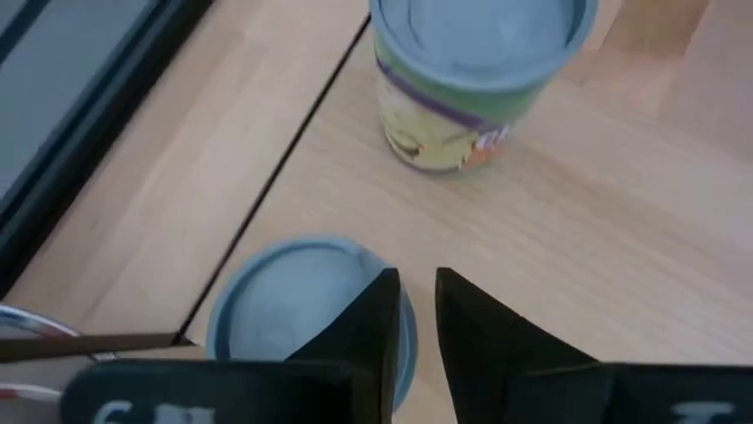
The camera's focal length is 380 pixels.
Would the can near column 455, row 95 remain out ahead of the end effector after it moves 3cm forward? Format: JSON
Answer: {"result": false}
Relative to the TCP, is the can near column 455, row 95 off to the right? Format: JSON
Answer: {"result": true}
In the camera's picture, would you move the gripper up or down to point at the can near column 455, row 95? Format: JSON
Answer: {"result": "up"}
